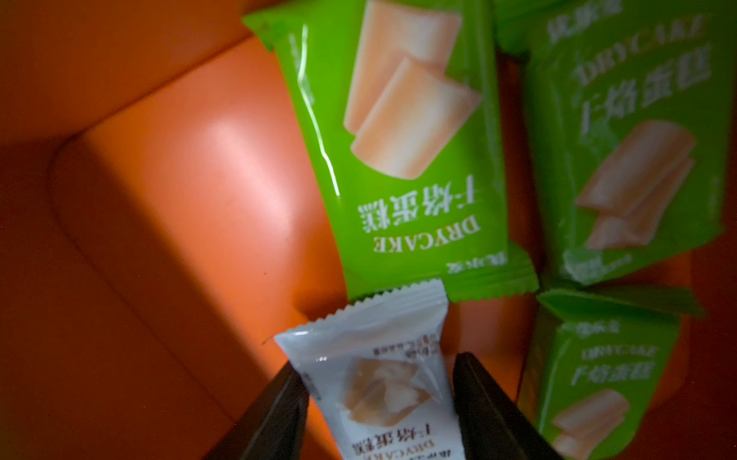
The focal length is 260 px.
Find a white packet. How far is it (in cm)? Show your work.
Position in the image: (364, 357)
Edges: (305, 385), (445, 370)
Apparent size = sqrt((445 - 305)^2 + (385 - 370)^2) = 141 px
Real size ≈ 4.5 cm
Distance from the camera = focal length * real size / apparent size = 260 * 4.5 / 141 = 8.3 cm
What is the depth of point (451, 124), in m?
0.061
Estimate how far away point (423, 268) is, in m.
0.073
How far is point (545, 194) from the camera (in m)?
0.073
